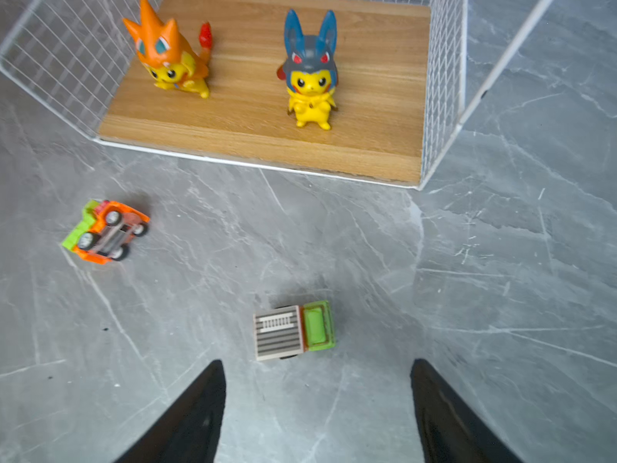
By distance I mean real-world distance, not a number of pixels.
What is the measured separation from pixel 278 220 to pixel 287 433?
141mm

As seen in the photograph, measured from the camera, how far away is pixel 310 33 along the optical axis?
25.5 centimetres

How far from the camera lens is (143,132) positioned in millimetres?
238

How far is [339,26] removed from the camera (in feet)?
0.838

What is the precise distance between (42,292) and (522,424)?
1.187 feet

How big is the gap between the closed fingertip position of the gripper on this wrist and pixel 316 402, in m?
0.104

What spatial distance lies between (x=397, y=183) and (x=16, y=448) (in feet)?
1.061

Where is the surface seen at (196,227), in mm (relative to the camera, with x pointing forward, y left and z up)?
(222, 93, 4)

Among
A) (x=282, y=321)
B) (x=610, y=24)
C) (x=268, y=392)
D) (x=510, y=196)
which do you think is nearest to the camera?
(x=282, y=321)

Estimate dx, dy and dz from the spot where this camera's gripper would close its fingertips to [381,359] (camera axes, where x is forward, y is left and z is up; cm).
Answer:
(8.8, -4.9, -3.6)

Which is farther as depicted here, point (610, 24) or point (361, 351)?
point (610, 24)

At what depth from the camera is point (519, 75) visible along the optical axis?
239 millimetres

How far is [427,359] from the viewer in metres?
0.181

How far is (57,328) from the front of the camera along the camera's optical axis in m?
0.208

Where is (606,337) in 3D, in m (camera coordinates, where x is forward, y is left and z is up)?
(0.175, -0.207, -0.068)

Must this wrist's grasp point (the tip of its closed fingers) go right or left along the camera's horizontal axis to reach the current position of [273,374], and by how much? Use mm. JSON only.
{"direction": "left", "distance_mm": 26}

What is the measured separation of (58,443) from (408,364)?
244 mm

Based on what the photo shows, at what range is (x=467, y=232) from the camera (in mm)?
202

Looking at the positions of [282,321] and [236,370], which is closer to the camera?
[282,321]

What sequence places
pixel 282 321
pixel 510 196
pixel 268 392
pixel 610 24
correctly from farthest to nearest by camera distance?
pixel 610 24 → pixel 510 196 → pixel 268 392 → pixel 282 321

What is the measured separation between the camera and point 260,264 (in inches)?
8.22

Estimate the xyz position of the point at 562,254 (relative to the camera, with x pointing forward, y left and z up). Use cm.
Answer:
(19.2, -19.4, -1.6)

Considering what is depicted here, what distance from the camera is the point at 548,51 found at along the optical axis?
24.4cm

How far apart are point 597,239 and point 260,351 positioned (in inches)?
10.28

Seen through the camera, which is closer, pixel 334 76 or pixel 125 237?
pixel 334 76

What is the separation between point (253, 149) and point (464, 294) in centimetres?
19.9

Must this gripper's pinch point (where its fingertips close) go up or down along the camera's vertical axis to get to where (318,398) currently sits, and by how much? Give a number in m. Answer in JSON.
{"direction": "down", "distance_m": 0.059}
